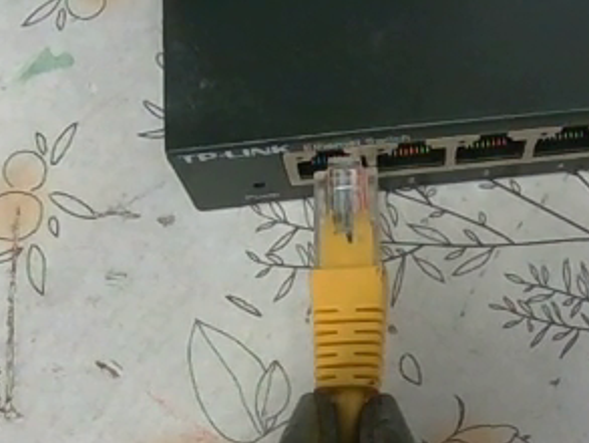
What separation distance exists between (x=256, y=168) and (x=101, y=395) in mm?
52

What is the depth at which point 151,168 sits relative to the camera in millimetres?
182

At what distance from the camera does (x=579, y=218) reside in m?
0.17

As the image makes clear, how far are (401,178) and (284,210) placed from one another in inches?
0.95

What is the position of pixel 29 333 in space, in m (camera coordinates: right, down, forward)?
(-0.051, 0.022, 0.172)

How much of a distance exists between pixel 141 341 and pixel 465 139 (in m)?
0.07

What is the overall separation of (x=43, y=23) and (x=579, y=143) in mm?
118

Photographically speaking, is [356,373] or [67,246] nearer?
[356,373]

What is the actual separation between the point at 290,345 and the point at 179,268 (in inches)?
1.07

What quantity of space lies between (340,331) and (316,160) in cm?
3.2

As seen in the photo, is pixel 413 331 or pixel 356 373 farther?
pixel 413 331

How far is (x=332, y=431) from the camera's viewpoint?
0.12 m

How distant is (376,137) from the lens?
0.496ft

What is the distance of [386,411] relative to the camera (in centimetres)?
12.9

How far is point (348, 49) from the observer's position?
15.7 centimetres

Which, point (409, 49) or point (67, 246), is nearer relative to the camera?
point (409, 49)

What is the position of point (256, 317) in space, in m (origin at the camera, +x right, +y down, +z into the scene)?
(-0.007, 0.019, 0.167)

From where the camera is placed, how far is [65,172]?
184mm

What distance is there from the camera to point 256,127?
153mm

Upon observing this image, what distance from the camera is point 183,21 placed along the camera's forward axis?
0.16m

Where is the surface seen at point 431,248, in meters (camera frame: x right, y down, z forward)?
(0.027, 0.005, 0.168)
